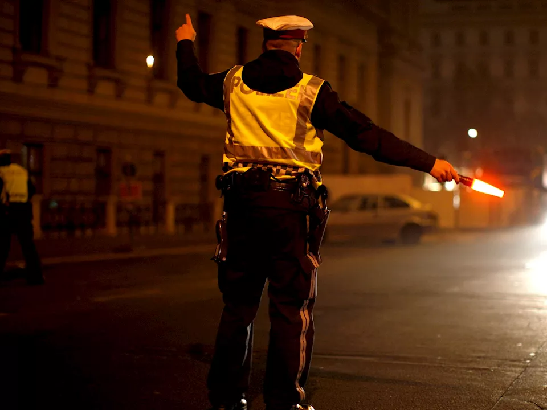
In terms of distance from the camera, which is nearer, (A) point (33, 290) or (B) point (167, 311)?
(B) point (167, 311)

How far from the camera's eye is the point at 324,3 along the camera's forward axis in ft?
132

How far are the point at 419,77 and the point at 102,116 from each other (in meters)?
32.7

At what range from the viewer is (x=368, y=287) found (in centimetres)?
1289

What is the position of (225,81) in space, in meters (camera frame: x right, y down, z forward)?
(-0.22, -0.58, 4.80)

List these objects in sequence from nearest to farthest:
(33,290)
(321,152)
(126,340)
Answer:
(321,152) < (126,340) < (33,290)

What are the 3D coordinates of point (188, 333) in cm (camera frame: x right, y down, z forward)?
(-67, 102, 812)

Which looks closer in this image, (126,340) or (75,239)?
(126,340)

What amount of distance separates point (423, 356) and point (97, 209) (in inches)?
804

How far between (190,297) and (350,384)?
536 centimetres

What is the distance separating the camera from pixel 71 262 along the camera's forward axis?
58.4 feet

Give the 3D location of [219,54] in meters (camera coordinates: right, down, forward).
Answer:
(-1.71, -4.75, 32.43)

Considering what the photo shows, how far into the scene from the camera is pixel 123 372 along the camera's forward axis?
6339 millimetres

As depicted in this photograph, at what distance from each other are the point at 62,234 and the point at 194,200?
23.1 ft

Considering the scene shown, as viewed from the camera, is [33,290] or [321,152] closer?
[321,152]

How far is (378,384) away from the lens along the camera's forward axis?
6.06 meters

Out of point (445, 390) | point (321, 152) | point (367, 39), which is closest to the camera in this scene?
point (321, 152)

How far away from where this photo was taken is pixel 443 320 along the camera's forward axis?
9345mm

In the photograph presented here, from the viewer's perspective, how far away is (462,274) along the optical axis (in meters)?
15.3

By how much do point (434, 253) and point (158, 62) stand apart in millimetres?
11548

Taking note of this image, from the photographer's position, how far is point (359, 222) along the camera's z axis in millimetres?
26700

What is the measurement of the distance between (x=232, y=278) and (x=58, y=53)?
69.6ft

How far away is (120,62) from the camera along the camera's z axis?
27493 mm
